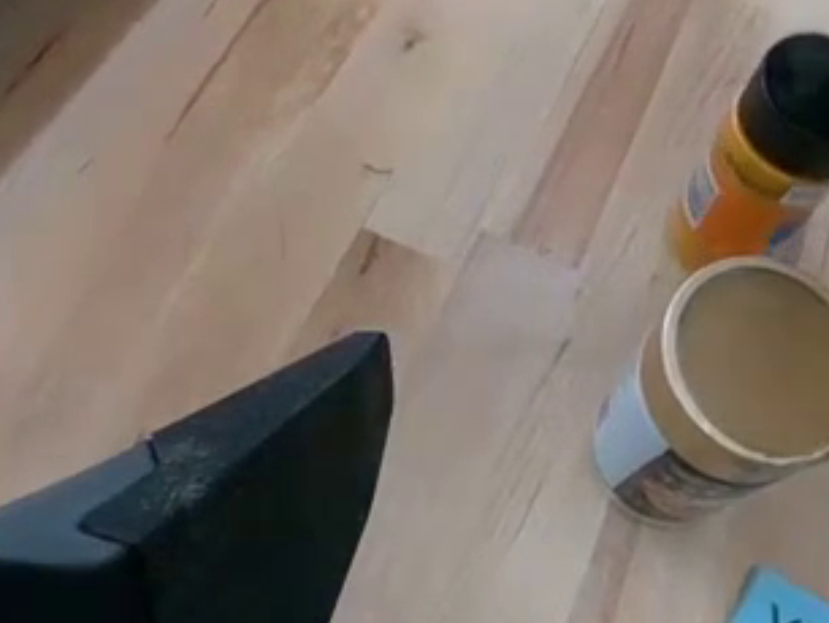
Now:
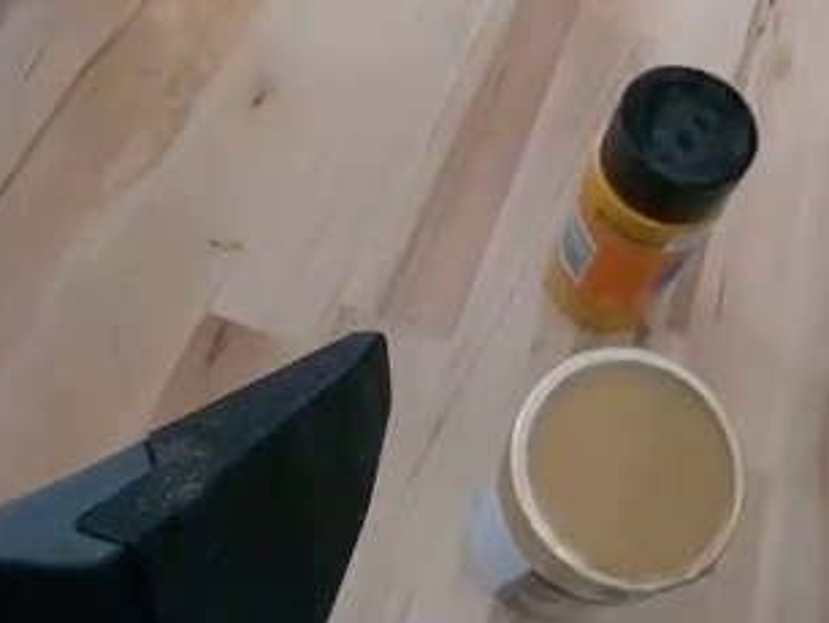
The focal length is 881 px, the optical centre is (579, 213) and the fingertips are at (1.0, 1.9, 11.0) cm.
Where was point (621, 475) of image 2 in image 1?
[758, 367]
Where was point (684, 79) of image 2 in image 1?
[821, 44]
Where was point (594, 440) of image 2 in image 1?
[734, 336]
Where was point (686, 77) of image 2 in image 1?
[822, 42]
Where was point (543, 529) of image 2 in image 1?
[691, 408]
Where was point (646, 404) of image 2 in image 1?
[781, 306]
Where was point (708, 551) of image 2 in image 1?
out of view
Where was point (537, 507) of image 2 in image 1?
[684, 387]
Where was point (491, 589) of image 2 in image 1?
[613, 484]
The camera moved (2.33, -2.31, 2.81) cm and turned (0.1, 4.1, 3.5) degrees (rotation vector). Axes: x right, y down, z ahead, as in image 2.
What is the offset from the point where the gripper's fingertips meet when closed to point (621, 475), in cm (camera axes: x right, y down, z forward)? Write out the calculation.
Match in image 1: (758, 367)
Lens distortion: small
With the camera's turn undone = (758, 367) rotated by (-0.1, -4.1, -3.5) degrees = (702, 358)
Disparity in y = 358 - 475 = -117 px
Pixels from centre = 358 - 213 = 145 px
Depth = (focal length × move down - pixels from centre × move ahead) / disparity = (881 × (-2.31) - 145 × 2.81) / (-117) = (-2035.11 - 407.45) / (-117) = -2442.56 / (-117) = 20.9 cm
Right of the camera = (x - centre x) × depth / focal length = (621 - 579) × 20.9 / 881 = 1.0 cm
Down from the camera = (y - centre y) × depth / focal length = (475 - 213) × 20.9 / 881 = 6.2 cm
Offset = (right, down, depth) - fingertips = (1.0, 6.2, 20.9) - (1.0, 1.9, 11.0) = (0.0, 4.3, 9.9) cm
Between the fingers? no
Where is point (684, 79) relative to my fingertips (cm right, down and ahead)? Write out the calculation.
Match in image 1: (821, 44)
Lens distortion: small
With the camera's turn undone = (821, 44) rotated by (-0.1, -4.1, -3.5) degrees = (744, 36)
Disparity in x = 744 - 684 = 60 px
Pixels from centre = 744 - 579 = 165 px
Depth = (focal length × move right - pixels from centre × move ahead) / disparity = (881 × 2.33 - 165 × 2.81) / 60 = (2052.73 - 463.65) / 60 = 1589.08 / 60 = 26.5 cm
Right of the camera = (x - centre x) × depth / focal length = (684 - 579) × 26.5 / 881 = 3.2 cm
Down from the camera = (y - centre y) × depth / focal length = (79 - 213) × 26.5 / 881 = -4.0 cm
Offset = (right, down, depth) - fingertips = (3.2, -4.0, 26.5) - (1.0, 1.9, 11.0) = (2.2, -5.9, 15.5) cm
Between the fingers? no
